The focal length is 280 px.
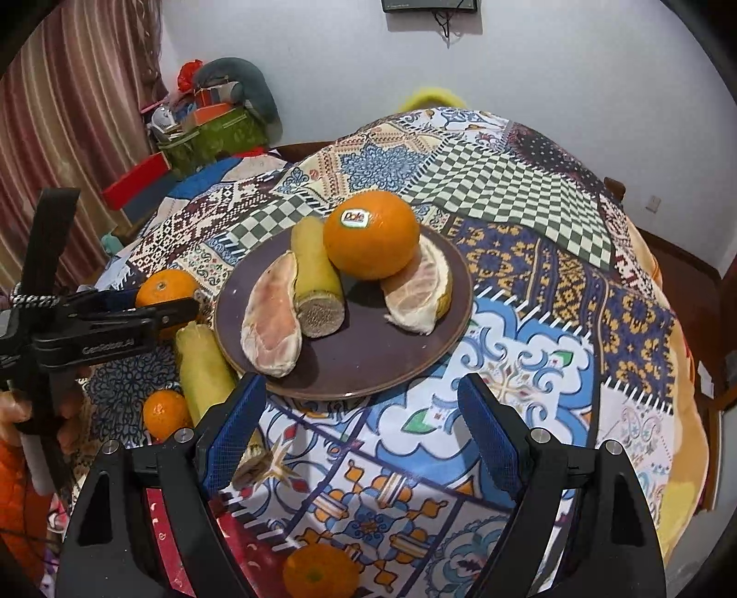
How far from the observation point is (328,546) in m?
0.102

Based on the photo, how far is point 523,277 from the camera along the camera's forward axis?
7.67 inches

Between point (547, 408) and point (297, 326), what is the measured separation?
15.1 cm

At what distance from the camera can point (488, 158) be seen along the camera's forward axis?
355 millimetres

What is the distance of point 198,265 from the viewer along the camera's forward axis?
0.248 metres

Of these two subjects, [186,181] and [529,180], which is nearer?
[529,180]

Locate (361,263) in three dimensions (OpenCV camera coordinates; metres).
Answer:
(0.001, -0.026, 0.175)

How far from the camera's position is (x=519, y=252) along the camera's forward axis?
0.228 metres

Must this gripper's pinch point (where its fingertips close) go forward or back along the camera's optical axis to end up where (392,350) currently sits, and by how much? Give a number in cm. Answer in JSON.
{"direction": "forward", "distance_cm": 4.4}

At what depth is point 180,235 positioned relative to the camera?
0.323 meters

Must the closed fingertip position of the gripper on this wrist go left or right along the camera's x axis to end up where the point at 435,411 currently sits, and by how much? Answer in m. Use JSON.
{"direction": "right", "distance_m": 0.040}

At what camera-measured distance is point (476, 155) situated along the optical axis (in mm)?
364

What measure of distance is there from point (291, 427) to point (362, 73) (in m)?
1.450

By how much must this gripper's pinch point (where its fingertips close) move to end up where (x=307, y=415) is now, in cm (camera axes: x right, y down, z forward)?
(-3.2, 2.8, 2.7)

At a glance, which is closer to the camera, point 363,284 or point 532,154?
point 363,284

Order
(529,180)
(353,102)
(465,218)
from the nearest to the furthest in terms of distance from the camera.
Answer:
1. (465,218)
2. (529,180)
3. (353,102)

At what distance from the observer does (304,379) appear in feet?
0.517

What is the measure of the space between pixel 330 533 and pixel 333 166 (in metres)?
0.417

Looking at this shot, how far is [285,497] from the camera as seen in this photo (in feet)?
0.399

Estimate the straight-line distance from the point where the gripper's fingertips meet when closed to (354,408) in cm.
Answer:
3.2

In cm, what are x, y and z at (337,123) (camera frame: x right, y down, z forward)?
(-11.9, -95.5, 128.5)

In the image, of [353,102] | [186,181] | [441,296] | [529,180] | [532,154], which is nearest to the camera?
[441,296]

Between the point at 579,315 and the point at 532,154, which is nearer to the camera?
the point at 579,315

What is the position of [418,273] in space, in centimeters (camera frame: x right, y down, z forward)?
(3.9, -2.1, 19.1)

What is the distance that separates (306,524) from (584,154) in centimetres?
154.1

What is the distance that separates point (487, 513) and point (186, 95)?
203.6cm

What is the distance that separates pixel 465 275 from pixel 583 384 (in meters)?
0.114
